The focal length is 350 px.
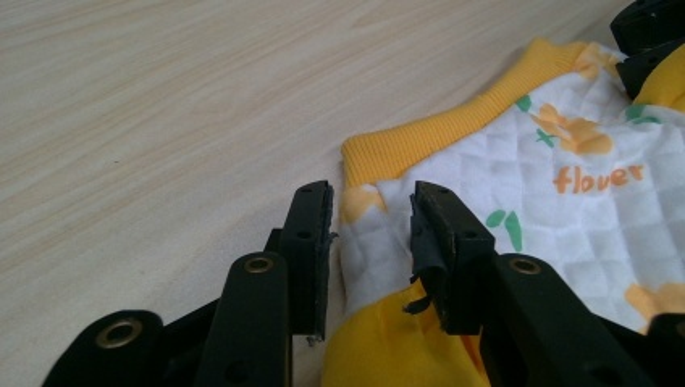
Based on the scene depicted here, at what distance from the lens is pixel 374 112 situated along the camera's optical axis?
0.494ft

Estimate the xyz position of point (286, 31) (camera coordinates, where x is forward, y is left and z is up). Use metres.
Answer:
(0.166, 0.027, 0.077)

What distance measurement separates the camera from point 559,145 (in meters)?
0.122

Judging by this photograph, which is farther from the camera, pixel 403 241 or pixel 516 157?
pixel 516 157

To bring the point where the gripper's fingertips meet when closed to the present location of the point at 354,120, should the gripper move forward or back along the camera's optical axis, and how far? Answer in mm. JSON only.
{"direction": "forward", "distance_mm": 35}

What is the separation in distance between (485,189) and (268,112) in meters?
0.090

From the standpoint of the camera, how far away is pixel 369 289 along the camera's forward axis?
8.7cm

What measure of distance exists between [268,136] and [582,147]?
11.6cm

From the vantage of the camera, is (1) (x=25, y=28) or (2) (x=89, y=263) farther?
(1) (x=25, y=28)

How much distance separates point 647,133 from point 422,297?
0.103 m

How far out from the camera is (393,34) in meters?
0.170

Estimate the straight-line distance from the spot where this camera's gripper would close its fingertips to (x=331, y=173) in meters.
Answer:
0.032

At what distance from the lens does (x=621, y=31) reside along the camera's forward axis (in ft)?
0.504

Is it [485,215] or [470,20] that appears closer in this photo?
[485,215]

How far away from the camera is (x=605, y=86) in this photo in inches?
5.64

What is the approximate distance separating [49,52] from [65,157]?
5.6 centimetres

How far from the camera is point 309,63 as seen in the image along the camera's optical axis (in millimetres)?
159

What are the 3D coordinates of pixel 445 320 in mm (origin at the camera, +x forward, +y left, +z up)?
(77, -23, -28)

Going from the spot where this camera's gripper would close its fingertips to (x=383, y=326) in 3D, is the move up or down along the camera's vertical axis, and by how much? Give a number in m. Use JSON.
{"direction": "down", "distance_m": 0.023}

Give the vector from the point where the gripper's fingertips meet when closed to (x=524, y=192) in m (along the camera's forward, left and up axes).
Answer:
(0.004, -0.051, 0.008)

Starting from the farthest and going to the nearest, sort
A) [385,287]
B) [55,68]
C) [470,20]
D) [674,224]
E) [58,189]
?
[470,20] → [55,68] → [58,189] → [674,224] → [385,287]

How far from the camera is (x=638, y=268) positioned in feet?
0.346

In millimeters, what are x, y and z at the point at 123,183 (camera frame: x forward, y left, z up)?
(130, 82, 4)

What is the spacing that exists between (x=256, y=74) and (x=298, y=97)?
0.022 meters

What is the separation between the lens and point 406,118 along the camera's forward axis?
0.494 ft

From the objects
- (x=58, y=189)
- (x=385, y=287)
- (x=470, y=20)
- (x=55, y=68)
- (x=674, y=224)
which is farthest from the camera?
(x=470, y=20)

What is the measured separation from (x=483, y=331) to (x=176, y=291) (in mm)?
95
